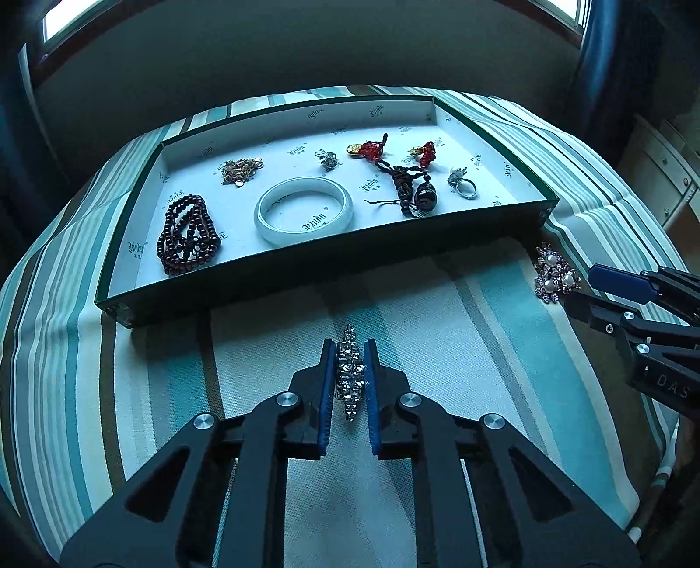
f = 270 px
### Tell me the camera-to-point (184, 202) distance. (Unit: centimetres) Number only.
17.8

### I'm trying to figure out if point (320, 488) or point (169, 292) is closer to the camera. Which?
point (320, 488)

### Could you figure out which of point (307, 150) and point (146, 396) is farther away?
point (307, 150)

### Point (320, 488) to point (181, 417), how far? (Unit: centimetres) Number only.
7.9

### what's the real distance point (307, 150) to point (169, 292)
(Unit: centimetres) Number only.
18.7

